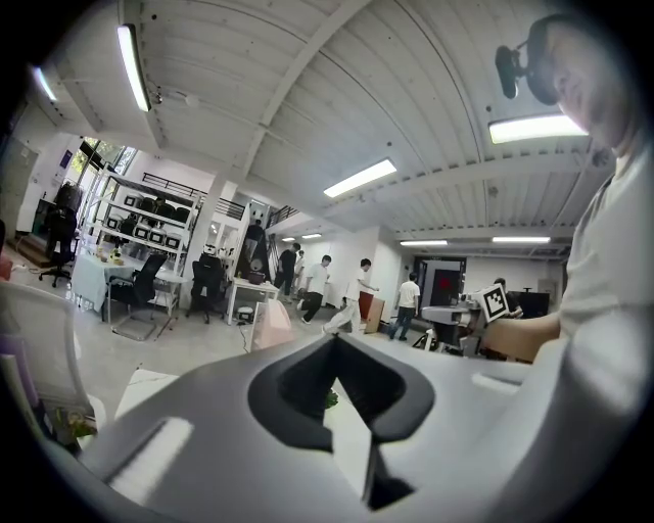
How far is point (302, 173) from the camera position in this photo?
2.57m

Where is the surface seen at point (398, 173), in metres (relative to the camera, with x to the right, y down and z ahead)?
(1.022, -1.306, 2.024)

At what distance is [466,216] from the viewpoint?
2.45 meters

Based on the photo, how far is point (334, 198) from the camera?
3.28m

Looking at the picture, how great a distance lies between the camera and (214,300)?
2072 millimetres

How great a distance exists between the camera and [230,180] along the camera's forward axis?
2.58 m

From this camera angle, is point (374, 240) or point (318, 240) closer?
point (374, 240)

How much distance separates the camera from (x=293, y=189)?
3.22 m

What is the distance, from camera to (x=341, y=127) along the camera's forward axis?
58.46 inches

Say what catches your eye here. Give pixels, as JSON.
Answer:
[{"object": "pink file holder", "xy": [270, 325]}]

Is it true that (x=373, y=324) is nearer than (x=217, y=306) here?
No

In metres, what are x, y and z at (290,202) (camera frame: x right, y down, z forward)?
(-0.917, -1.349, 3.438)

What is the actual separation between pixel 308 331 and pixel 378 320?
6.996ft

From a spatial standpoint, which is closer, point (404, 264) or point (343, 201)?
point (343, 201)

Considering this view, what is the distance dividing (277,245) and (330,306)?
11.548ft

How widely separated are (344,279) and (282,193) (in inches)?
111.23

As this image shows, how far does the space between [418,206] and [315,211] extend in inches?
93.95

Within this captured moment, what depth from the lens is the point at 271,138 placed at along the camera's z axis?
1.81 m
